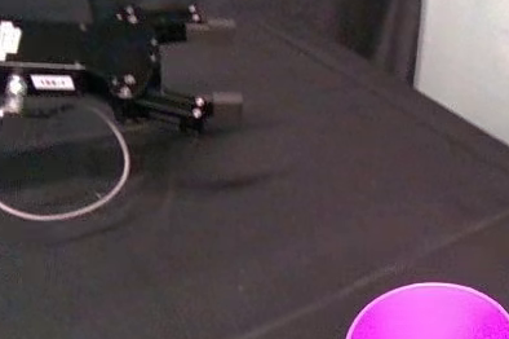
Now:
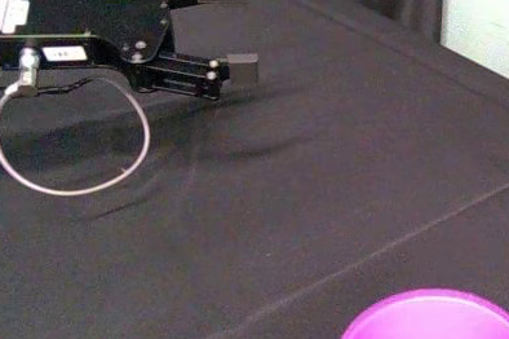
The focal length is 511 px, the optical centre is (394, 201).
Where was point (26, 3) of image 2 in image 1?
[18, 31]
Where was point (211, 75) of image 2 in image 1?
[196, 112]
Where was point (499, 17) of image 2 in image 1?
[469, 63]
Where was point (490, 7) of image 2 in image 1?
[461, 52]
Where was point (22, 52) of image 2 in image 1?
[10, 78]
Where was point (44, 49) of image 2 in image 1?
[32, 77]
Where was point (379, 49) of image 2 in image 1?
[355, 89]
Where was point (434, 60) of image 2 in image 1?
[407, 102]
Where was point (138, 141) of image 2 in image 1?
[115, 168]
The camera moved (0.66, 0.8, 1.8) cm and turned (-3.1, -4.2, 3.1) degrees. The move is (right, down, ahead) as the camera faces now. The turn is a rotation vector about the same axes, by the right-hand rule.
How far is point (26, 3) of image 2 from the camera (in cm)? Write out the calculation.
In image 1: (18, 31)
Lens distortion: too large to triangulate
Estimated depth ≈ 29.7 cm
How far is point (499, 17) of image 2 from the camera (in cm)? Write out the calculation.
In image 1: (469, 63)
Lens distortion: small
Without the rotation = (469, 63) rotated by (3.1, 4.2, -3.1) degrees = (501, 26)
Parallax in y = 26 - 17 = 9 px, too small to triangulate
Estimated depth ≈ 85.5 cm
